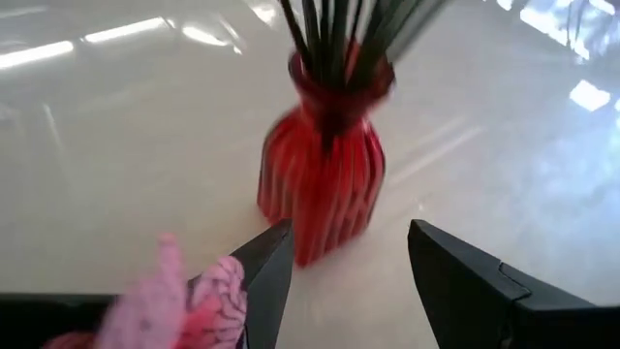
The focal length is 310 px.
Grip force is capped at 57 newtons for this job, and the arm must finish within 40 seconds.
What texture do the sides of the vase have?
Vertical ribs
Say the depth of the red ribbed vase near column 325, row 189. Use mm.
137
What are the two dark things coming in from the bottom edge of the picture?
They are the black fingers of the gripper.
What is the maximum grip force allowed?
57 newtons
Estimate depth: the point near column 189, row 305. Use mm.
50
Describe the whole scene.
A red ribbed vase holding several dark green stems stands on a pale, shiny surface that reflects bright lights. Two black gripper fingers reach in from the bottom, and something soft-looking and pink is blurred in the lower left corner.
